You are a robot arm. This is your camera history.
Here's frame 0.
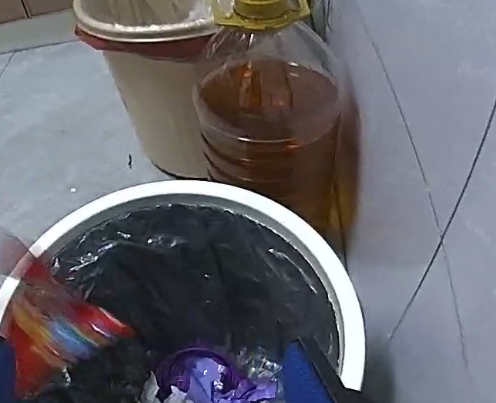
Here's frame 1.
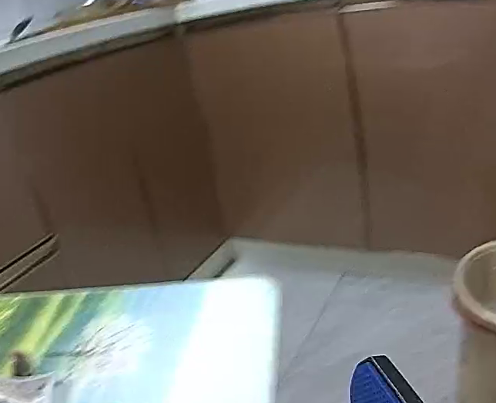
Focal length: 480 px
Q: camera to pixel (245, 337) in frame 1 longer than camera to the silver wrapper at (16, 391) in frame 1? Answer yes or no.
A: Yes
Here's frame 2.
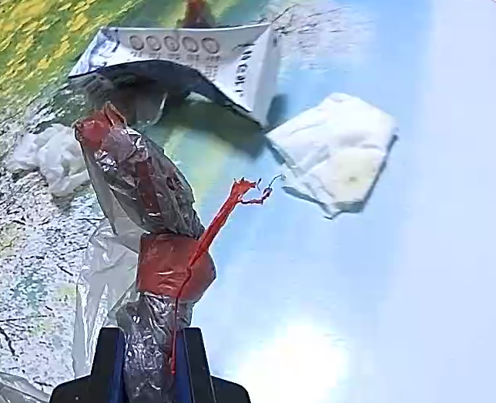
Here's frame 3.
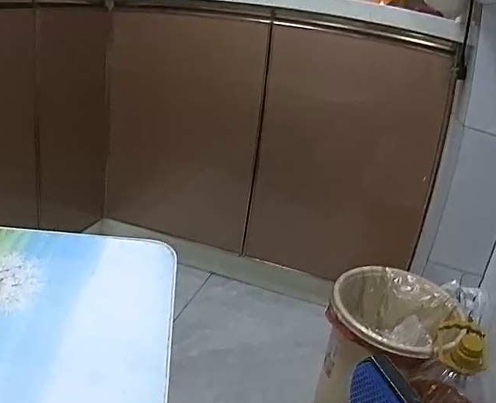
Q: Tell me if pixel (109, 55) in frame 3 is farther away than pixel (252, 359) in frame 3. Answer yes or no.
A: Yes
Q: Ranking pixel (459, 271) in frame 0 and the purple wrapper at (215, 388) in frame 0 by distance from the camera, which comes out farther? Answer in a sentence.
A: In terms of distance to the camera, between pixel (459, 271) in frame 0 and the purple wrapper at (215, 388) in frame 0 the larger belongs to the purple wrapper at (215, 388) in frame 0.
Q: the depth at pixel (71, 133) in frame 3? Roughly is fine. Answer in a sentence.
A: Seen from the camera, pixel (71, 133) in frame 3 lies at a depth of 115 cm.
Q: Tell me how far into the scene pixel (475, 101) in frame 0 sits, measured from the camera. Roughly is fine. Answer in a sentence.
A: From where the picture was taken, pixel (475, 101) in frame 0 is about 21 cm away.
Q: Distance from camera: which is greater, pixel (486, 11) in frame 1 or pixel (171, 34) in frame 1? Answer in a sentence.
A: Depth comparison of pixel (486, 11) in frame 1 and pixel (171, 34) in frame 1: the farther is pixel (171, 34) in frame 1.
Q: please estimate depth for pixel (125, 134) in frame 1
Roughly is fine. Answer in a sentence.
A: Pixel (125, 134) in frame 1 has a depth from the camera of 106 cm.
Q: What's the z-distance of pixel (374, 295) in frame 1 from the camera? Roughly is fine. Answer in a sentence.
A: Measured from the camera, pixel (374, 295) in frame 1 is 123 cm away.
